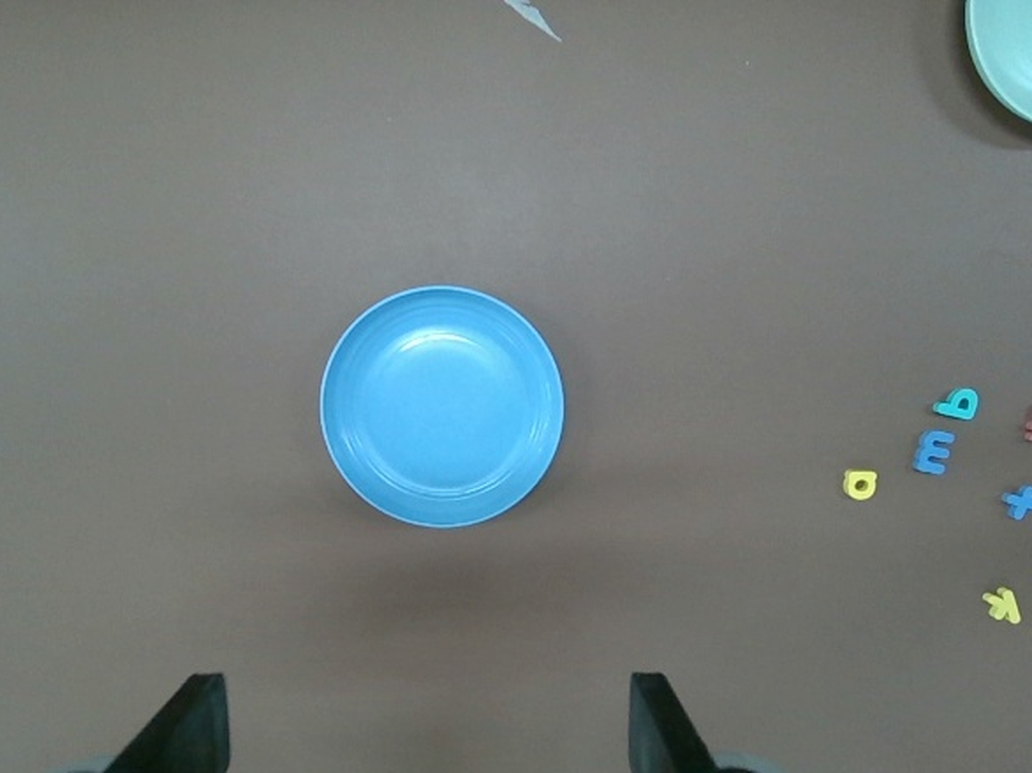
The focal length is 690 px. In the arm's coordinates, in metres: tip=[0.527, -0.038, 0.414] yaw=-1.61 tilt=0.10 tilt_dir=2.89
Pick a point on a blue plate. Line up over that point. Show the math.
Blue plate: at (442, 386)
Spot straight below the gripper: (471, 414)
Offset right in the image ≈ -0.023 m
Offset up in the image ≈ 0.024 m
Image right, in the arm's axes = (cos(yaw), sin(yaw)) = (cos(-1.61), sin(-1.61)) = (-0.039, -0.999)
Image up, in the arm's axes = (-sin(yaw), cos(yaw)) = (0.999, -0.039)
Move = offset right × image right + offset up × image up = -0.023 × (-0.039, -0.999) + 0.024 × (0.999, -0.039) = (0.025, 0.022) m
New position = tip + move = (0.527, -0.038) + (0.025, 0.022) = (0.552, -0.016) m
Length of the move = √(0.025² + 0.022²) = 0.033 m
Already lined up (within 0.02 m)? 0.033 ≥ 0.02, so no
